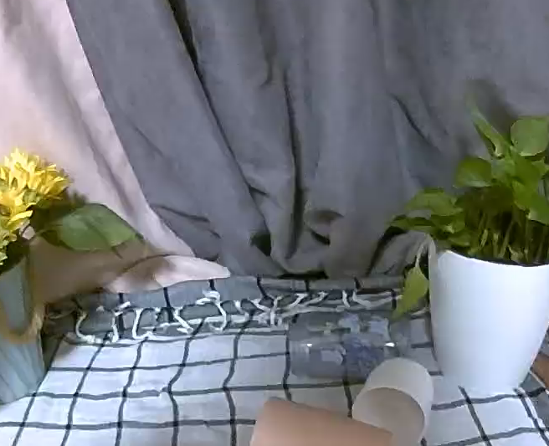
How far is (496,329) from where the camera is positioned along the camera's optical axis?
43.9cm

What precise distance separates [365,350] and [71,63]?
49.0 cm

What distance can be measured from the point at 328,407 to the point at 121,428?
20.9 centimetres

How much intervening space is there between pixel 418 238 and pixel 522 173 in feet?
0.907

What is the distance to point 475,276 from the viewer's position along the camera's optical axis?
426 millimetres

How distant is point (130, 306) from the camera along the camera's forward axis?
2.110 feet

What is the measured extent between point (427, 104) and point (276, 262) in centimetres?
27.1

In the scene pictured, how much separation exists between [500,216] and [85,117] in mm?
489

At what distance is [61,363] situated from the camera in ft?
1.930

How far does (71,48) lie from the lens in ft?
1.960

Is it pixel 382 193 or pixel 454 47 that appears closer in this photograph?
pixel 454 47

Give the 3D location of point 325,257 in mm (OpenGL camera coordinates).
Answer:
(64, -43, -652)

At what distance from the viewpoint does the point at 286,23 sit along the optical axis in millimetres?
549

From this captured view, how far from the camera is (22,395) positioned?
52.8 centimetres

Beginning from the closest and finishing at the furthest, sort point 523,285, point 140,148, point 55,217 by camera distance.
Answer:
1. point 523,285
2. point 55,217
3. point 140,148

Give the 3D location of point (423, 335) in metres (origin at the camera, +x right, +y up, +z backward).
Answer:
(0.175, -0.126, -0.572)

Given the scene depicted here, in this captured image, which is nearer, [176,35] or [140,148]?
[176,35]

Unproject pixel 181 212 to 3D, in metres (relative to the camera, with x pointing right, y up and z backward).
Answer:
(-0.123, 0.015, -0.682)

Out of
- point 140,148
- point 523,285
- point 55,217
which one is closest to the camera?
point 523,285

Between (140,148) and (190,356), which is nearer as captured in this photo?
(190,356)

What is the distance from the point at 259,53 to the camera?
54.4cm

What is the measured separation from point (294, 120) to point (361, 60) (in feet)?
0.387

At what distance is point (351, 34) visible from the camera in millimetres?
483
